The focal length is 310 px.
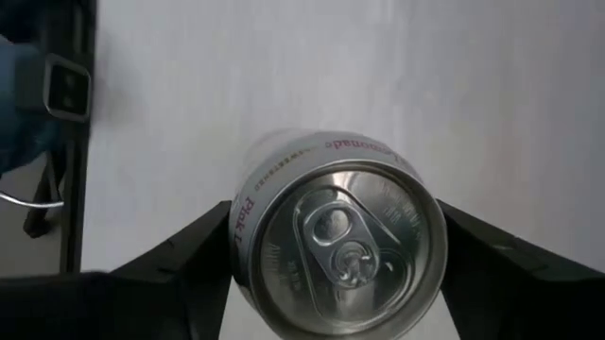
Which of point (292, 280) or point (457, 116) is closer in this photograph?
point (292, 280)

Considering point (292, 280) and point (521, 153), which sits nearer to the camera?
point (292, 280)

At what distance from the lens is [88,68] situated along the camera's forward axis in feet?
0.927

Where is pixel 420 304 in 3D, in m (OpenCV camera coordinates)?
(0.037, 0.042, 0.094)

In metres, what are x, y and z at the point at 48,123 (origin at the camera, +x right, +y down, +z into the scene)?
(-0.219, -0.041, 0.261)

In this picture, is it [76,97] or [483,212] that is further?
[483,212]

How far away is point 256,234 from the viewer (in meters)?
0.087

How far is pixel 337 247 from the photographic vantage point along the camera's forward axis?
89 millimetres

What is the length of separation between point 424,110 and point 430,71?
39 millimetres

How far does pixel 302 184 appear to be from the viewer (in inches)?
3.45

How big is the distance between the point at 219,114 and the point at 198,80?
3.8 cm

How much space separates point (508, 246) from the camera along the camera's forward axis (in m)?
0.070

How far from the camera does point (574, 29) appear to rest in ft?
1.006

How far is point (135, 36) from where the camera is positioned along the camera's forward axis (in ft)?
0.959

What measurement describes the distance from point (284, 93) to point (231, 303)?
0.687ft

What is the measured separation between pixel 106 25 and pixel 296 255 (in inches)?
12.63

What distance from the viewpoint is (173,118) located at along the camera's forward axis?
0.963ft

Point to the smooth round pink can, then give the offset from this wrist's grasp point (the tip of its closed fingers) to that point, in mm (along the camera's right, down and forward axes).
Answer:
[339,247], offset (0, 4, -20)
